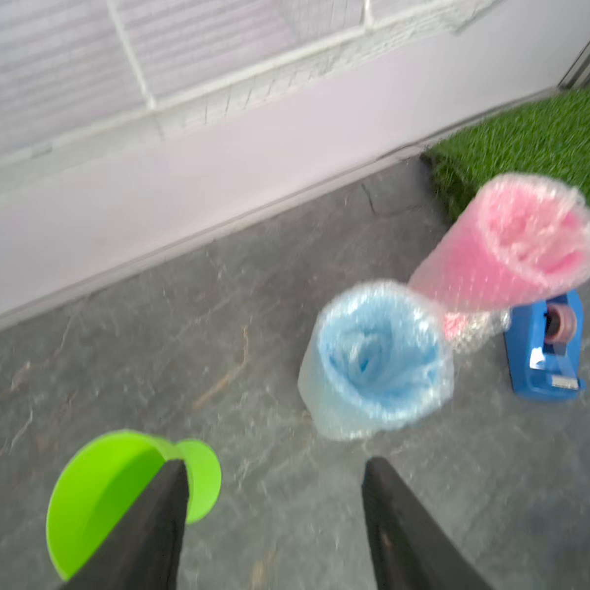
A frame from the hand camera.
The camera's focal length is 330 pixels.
- Relative to the gripper, how far over to the left or right is the bubble wrap located at [377, 369]? I need it in m.
- Right by 0.087 m.
- Estimate depth: the bubble wrap located at [377, 369]. I need it in m.
- 0.260 m.
